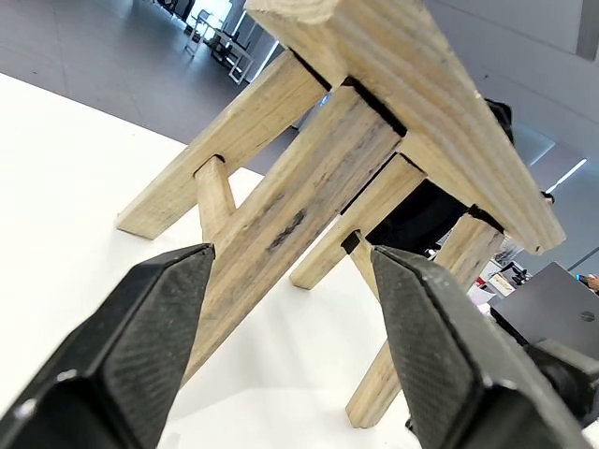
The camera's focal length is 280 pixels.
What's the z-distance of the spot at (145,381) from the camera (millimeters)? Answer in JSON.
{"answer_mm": 62}
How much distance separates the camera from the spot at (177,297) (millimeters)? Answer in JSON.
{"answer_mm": 75}
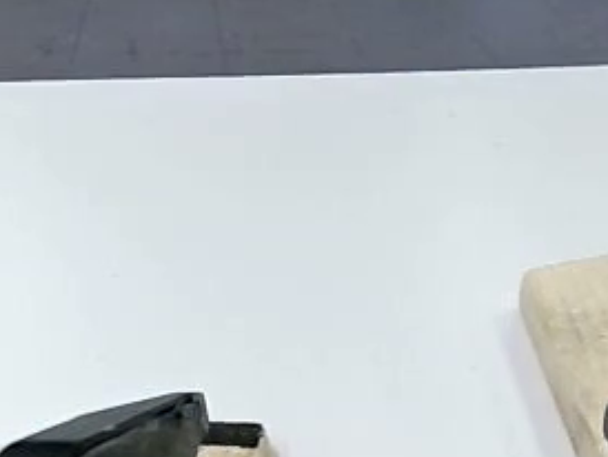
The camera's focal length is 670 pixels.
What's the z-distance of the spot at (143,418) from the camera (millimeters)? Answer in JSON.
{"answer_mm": 85}
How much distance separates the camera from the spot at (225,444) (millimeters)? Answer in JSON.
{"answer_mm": 195}
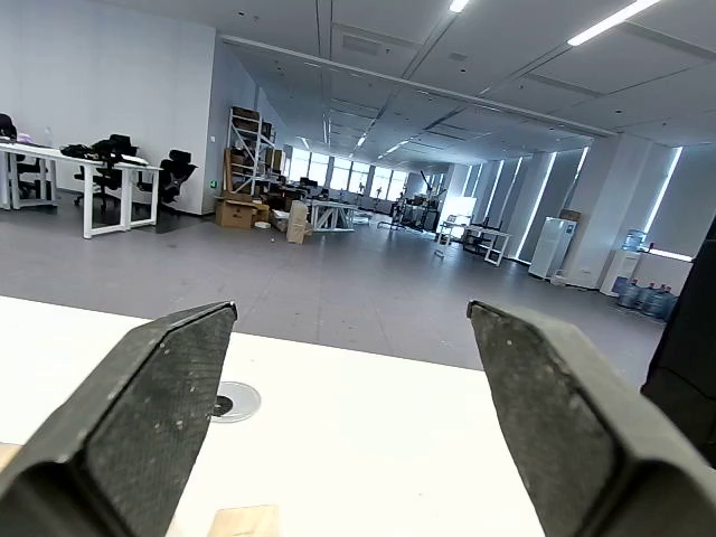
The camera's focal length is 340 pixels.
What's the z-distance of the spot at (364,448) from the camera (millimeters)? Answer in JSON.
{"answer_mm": 297}
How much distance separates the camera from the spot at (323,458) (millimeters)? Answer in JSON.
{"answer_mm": 279}
